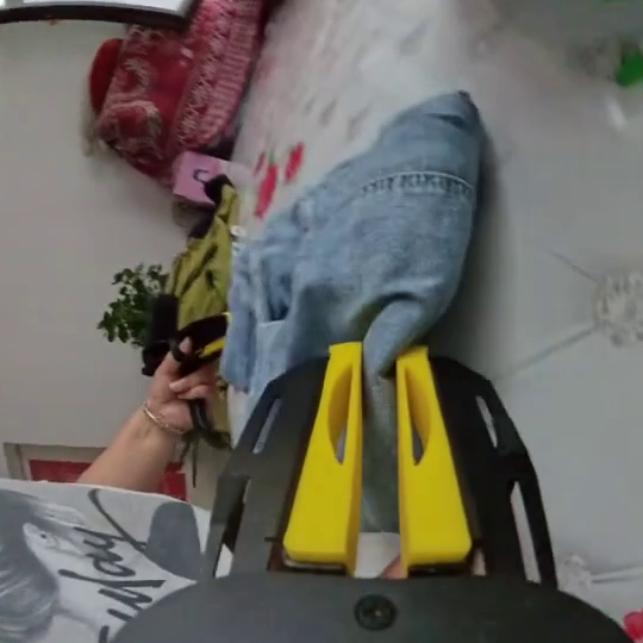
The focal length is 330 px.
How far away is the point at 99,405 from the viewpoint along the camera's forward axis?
187.9 cm

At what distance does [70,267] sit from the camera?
66.32 inches

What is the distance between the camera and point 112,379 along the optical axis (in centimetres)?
189.5

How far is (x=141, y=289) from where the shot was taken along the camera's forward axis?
1.52 metres

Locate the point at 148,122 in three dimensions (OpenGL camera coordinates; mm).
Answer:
(-835, 951, -1351)

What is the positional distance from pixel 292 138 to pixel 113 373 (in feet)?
6.12

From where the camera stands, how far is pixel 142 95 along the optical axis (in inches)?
50.98

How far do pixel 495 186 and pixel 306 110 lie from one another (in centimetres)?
57.0

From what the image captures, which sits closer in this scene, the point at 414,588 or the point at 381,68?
the point at 414,588

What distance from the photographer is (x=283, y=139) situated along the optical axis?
2.442 feet

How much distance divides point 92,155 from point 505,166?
221.3 cm

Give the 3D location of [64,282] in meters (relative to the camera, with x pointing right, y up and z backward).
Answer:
(-1.520, 0.262, -1.682)

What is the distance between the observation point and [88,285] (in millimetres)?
1749

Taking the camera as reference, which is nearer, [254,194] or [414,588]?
[414,588]

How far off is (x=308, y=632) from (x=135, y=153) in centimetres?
204.5

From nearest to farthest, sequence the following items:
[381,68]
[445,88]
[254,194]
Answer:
[445,88]
[381,68]
[254,194]

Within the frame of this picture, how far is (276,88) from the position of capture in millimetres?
940

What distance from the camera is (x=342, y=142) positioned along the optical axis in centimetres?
46.9

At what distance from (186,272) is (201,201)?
57.8 cm

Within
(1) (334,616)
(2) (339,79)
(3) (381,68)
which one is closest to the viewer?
(1) (334,616)

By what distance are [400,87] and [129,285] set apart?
5.198 ft

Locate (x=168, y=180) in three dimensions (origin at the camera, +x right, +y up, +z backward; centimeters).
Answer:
(-83.5, 76.9, -166.3)

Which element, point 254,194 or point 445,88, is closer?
point 445,88
